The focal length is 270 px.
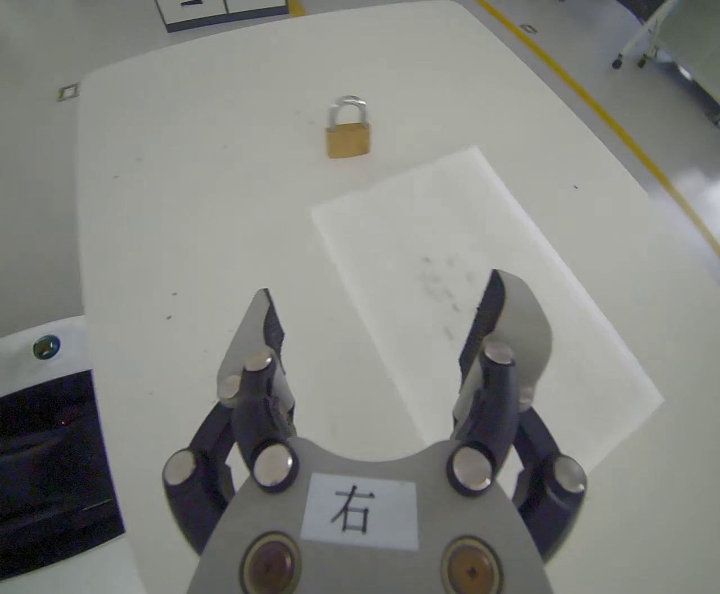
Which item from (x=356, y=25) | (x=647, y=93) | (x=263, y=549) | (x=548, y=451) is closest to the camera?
(x=263, y=549)

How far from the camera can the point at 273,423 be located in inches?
2.62

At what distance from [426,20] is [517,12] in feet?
7.902

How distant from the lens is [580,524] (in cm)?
17.2

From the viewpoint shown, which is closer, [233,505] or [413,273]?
[233,505]

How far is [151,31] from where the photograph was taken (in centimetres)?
152.1

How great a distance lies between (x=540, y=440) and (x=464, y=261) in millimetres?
188

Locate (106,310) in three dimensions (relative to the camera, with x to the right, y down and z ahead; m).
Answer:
(-0.219, 0.023, 0.217)

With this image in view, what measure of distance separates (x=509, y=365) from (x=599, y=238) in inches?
11.20

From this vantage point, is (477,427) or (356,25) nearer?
(477,427)

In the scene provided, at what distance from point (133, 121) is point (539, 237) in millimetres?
470

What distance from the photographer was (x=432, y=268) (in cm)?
24.0

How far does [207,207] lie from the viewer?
0.846 feet

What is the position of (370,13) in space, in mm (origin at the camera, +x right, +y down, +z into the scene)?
(13, -421, 398)

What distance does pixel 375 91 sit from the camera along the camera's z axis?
12.90 inches

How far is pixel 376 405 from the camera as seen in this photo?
7.81 inches

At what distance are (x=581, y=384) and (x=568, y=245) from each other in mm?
130

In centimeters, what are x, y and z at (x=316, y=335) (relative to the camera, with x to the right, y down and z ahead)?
(-3.6, 4.2, 21.7)

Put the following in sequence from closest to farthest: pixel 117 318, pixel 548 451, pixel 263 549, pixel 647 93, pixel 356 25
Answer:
pixel 263 549 < pixel 548 451 < pixel 117 318 < pixel 356 25 < pixel 647 93

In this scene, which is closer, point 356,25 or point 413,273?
point 413,273

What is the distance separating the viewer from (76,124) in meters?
0.298

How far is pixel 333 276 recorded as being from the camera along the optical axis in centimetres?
23.5

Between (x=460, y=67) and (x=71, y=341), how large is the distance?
2.593ft
